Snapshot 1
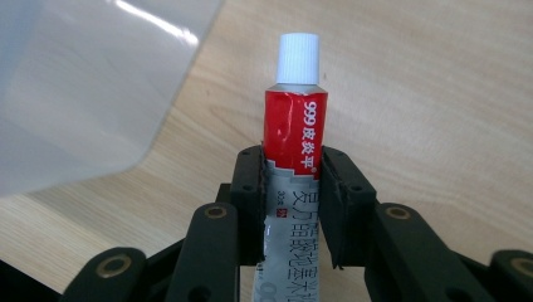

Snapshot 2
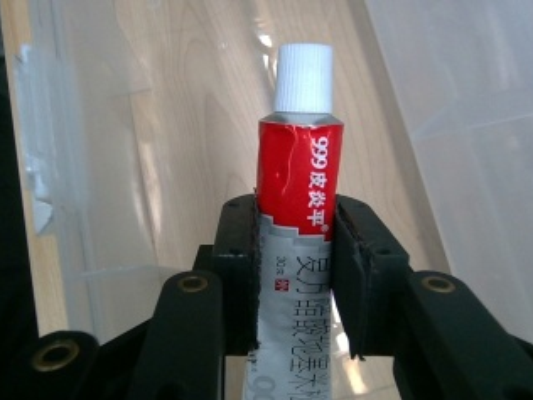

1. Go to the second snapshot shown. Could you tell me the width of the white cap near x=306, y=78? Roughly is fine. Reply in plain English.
It measures about 14 mm.
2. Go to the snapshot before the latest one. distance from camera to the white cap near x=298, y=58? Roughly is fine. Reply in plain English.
Depth: 91 mm.
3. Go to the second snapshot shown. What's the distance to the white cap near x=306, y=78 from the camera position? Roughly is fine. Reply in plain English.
About 91 mm from the camera.
